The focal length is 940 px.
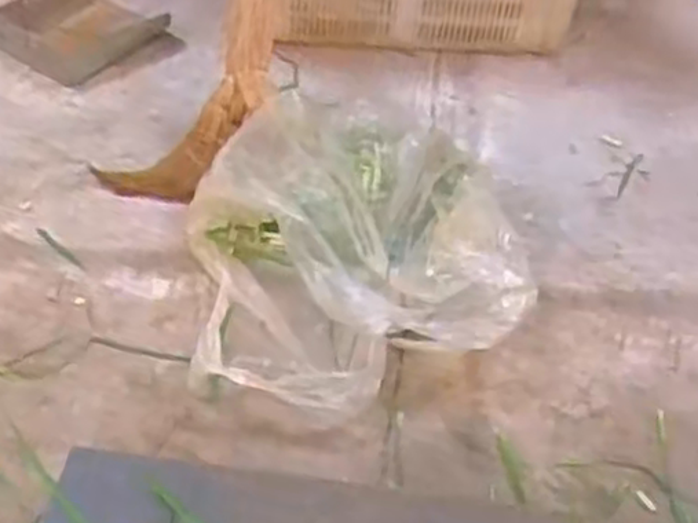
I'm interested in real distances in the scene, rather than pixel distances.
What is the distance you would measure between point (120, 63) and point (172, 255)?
18.44 inches

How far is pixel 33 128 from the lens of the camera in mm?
1402

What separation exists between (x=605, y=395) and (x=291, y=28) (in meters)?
0.83

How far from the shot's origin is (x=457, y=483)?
1.04m

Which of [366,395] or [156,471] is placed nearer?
[156,471]

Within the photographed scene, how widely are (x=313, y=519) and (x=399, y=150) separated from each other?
0.69 meters

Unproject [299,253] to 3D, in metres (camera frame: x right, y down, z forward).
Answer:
(-0.059, -0.009, 1.109)

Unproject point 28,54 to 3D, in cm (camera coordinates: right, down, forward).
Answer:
(-52.3, -33.8, 152.9)

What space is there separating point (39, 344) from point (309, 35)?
0.75m

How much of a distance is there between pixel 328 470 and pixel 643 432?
384 mm

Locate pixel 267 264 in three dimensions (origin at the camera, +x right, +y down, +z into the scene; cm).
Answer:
(-10.7, 0.5, 123.4)

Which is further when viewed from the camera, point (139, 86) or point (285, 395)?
point (139, 86)

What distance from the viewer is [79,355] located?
112.8cm

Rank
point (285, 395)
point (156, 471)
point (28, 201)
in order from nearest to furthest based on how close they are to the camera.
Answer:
1. point (156, 471)
2. point (285, 395)
3. point (28, 201)

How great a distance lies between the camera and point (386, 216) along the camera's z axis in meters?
1.19

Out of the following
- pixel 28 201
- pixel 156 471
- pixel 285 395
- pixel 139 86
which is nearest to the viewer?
pixel 156 471

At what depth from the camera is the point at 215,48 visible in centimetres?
156.5

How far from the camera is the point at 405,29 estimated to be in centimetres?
160.7

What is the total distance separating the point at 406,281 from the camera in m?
1.11

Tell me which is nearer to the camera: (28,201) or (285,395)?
(285,395)

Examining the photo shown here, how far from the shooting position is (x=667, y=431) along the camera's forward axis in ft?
3.69

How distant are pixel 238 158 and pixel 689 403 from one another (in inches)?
25.47

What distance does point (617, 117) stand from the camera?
1598mm
